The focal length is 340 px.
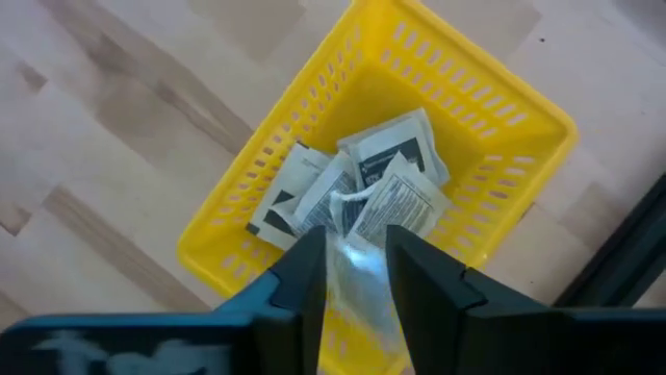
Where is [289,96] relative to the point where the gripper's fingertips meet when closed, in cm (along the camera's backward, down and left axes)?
(-3.6, -5.7, 2.8)

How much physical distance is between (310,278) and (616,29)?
0.243 metres

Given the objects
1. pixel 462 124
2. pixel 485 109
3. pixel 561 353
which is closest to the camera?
pixel 561 353

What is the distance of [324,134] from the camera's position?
0.655 ft

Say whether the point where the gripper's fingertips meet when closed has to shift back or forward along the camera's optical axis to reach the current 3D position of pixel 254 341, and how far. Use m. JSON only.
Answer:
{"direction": "back", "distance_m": 0.075}

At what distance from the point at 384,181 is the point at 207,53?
0.131m

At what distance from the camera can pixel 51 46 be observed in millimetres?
203

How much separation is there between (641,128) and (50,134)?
14.06 inches

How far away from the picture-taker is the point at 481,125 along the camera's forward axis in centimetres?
18.4

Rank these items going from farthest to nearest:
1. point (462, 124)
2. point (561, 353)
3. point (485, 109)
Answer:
1. point (462, 124)
2. point (485, 109)
3. point (561, 353)

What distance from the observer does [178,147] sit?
204 mm

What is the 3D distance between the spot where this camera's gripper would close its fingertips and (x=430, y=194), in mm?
92

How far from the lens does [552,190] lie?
20.3cm

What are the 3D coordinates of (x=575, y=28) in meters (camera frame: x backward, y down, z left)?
(-0.199, -0.093, -0.145)

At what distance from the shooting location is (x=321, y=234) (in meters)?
0.097

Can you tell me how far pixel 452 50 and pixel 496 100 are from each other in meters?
0.033

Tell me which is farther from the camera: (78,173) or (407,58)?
(78,173)

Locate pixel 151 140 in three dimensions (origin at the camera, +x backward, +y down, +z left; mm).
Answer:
(-204, -27, 109)

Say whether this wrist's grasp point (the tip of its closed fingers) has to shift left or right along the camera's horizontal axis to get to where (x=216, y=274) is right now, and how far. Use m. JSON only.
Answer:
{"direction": "left", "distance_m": 0.062}

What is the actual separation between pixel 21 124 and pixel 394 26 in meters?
0.227

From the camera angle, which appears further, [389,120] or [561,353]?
[389,120]

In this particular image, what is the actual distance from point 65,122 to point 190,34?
0.307 feet

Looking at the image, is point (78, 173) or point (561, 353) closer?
point (561, 353)

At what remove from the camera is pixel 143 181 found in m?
0.205

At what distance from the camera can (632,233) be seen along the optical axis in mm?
193

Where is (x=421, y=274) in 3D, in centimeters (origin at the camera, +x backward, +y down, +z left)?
(-7.8, 2.0, -2.1)

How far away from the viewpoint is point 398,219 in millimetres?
178
